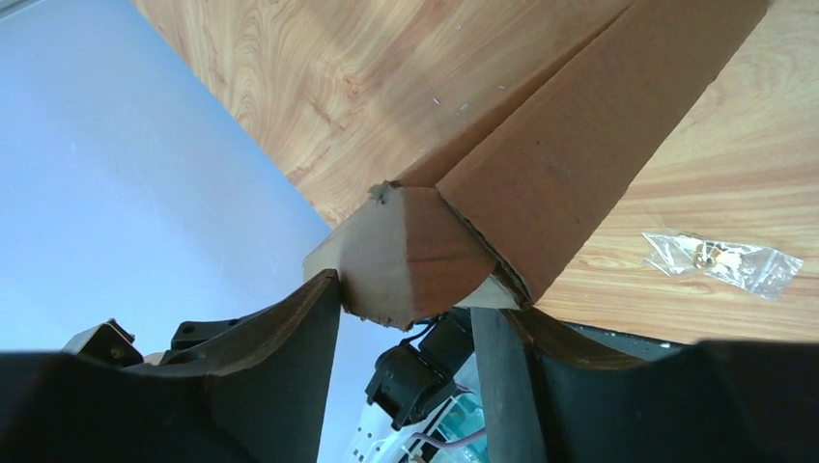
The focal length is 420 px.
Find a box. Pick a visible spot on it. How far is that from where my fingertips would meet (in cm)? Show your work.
Where the fingertips would meet: at (388, 279), depth ≈ 14.9 cm
Box: at (465, 235), depth ≈ 9.6 cm
Forward = object depth - fingertip depth = 9.6 - 14.9 = -5.3 cm
Right of the fingertips ≈ 2.0 cm
Down from the fingertips ≈ -1.6 cm
Total distance = √(forward² + right² + down²) = √((-5.3)² + 2.0² + (-1.6)²) = 5.9 cm
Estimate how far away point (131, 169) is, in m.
0.678
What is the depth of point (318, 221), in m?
0.793
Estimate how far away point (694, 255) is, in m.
0.217
